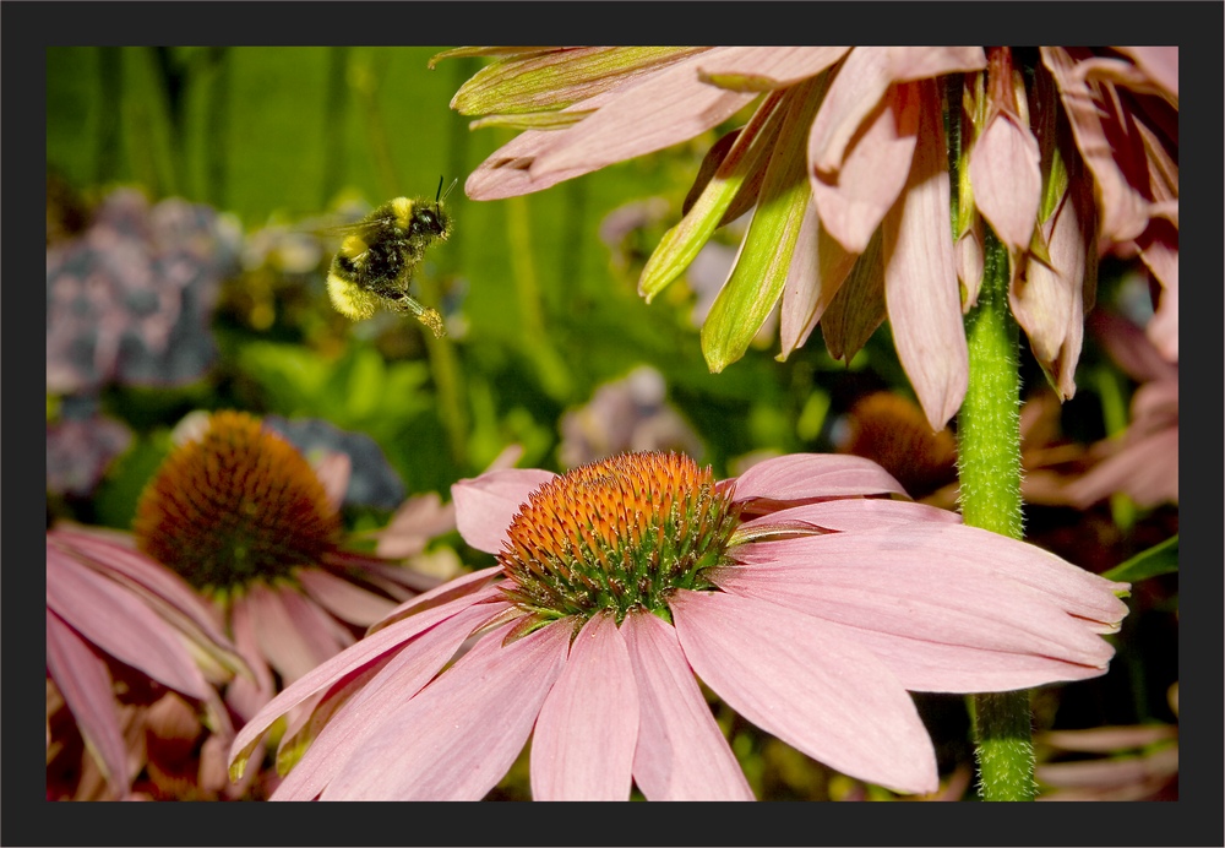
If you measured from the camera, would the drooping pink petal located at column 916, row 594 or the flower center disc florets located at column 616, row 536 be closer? the drooping pink petal
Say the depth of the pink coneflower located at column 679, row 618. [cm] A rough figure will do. 21cm
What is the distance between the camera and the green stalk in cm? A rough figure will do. 21cm
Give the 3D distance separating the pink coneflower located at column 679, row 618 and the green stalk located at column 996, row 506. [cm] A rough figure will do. 4cm
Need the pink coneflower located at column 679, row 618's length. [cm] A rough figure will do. 11cm
